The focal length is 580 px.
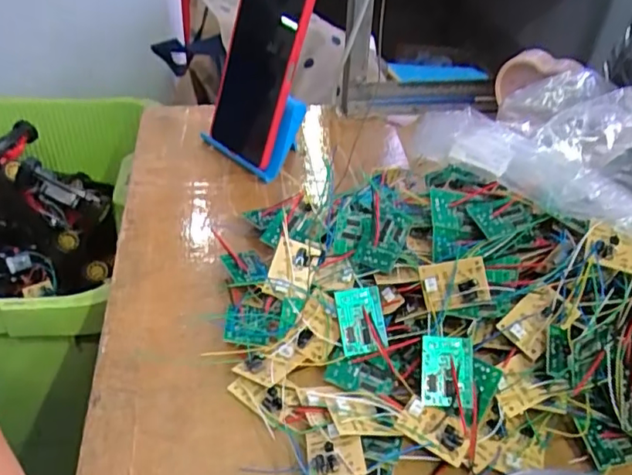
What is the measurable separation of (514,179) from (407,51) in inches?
71.17

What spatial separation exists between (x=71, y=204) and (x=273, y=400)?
347mm

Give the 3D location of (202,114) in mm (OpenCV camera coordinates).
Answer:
(-120, -130, 615)

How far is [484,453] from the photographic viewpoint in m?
0.325

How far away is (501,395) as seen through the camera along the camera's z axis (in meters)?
0.338

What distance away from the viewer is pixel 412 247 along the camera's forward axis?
41.0 centimetres

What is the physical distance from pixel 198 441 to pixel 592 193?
0.911 feet

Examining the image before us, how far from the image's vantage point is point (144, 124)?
23.45 inches

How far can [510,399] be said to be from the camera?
338 millimetres

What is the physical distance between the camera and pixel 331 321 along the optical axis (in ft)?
1.211

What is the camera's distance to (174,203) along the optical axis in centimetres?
50.7

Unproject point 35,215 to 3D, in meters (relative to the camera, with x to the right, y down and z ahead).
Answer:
(-0.321, -0.025, 0.660)

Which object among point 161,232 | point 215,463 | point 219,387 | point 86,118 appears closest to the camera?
point 215,463

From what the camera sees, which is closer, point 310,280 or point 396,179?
point 310,280

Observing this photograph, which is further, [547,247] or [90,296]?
[90,296]

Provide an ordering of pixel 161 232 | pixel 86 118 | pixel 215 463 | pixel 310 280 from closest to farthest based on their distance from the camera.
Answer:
1. pixel 215 463
2. pixel 310 280
3. pixel 161 232
4. pixel 86 118

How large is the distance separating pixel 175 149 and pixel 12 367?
253mm

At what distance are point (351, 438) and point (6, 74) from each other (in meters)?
0.984

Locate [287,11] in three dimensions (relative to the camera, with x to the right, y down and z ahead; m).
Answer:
(-0.025, -0.198, 0.507)

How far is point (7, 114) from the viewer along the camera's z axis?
2.579 ft

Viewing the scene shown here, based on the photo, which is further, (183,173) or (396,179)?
(183,173)

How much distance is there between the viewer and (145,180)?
1.725 feet

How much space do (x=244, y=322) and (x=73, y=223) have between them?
345 mm
